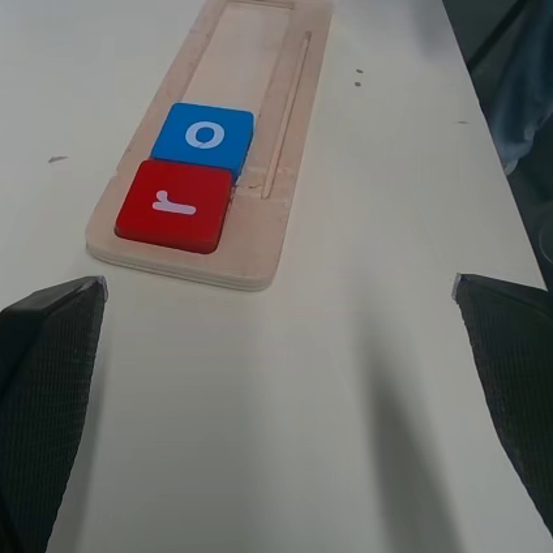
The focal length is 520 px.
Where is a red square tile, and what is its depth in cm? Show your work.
Position in the image: (175, 208)
Edges: (126, 194), (225, 214)
Apparent span = √((225 − 126)² + (214 − 194)²) = 101 px
Physical span ≈ 3.2 cm
Distance = focal length × physical span ÷ apparent span = 520 × 3.2 ÷ 101 = 16.5 cm
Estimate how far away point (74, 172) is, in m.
0.190
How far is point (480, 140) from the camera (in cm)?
20.7
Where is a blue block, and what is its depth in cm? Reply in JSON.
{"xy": [204, 136], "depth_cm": 18.2}
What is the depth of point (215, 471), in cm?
12.7
